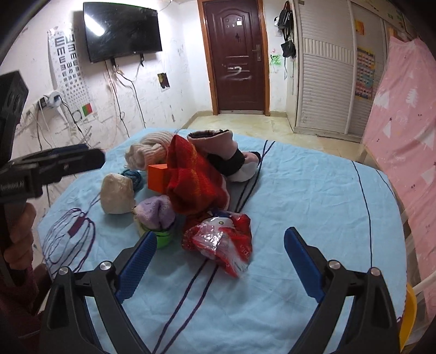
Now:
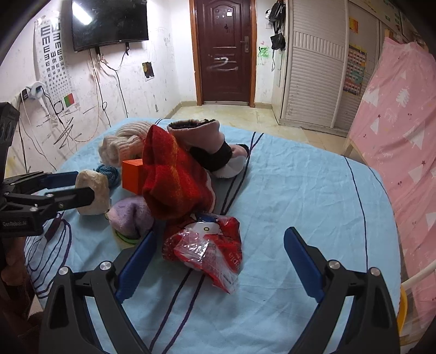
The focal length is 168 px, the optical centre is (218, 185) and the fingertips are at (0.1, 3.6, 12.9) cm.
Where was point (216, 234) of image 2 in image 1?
[229, 228]
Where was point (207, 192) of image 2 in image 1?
[222, 193]
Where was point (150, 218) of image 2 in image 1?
[172, 213]
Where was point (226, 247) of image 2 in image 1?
[237, 240]
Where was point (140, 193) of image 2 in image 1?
[164, 192]
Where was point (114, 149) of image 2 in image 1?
[141, 155]
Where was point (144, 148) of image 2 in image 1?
[167, 154]
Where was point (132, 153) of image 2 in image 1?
[156, 159]
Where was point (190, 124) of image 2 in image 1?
[207, 134]
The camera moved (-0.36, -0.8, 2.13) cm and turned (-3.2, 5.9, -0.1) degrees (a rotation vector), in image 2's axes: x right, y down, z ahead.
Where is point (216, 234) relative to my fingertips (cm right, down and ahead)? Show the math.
Same point in image 1: (229, 228)
Lens distortion: small
Corrected for the turn = (229, 228) rotated by (3.2, -5.9, 0.1) degrees = (212, 218)
Parallax in y = 218 - 234 = -16 px
Pixels from centre = 218 - 185 = 33 px
Depth = (focal length × move down - pixels from centre × move ahead) / parallax = (168 × (-0.8) - 33 × 2.13) / (-16) = (-134.4 - 70.29) / (-16) = -204.69 / (-16) = 12.8 cm
Right of the camera ≈ -0.2 cm
Down from the camera ≈ 3.9 cm
Offset = (right, down, depth) - fingertips = (-0.2, 3.9, 12.8) - (0.1, 3.6, 12.9) = (-0.3, 0.3, -0.1) cm
Between the fingers? yes
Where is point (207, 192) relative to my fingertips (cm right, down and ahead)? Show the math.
Same point in image 1: (222, 193)
Lens distortion: small
Corrected for the turn = (222, 193) rotated by (3.2, -5.9, 0.1) degrees = (205, 184)
Parallax in y = 184 - 192 = -8 px, too small to triangulate
Depth ≈ 14.2 cm
Right of the camera = (x - centre x) × depth / focal length = (207 - 218) × 14.2 / 168 = -0.9 cm
Down from the camera = (y - centre y) × depth / focal length = (192 - 185) × 14.2 / 168 = 0.6 cm
Offset = (right, down, depth) - fingertips = (-0.9, 0.6, 14.2) - (0.1, 3.6, 12.9) = (-1.0, -3.0, 1.3) cm
Between the fingers? no
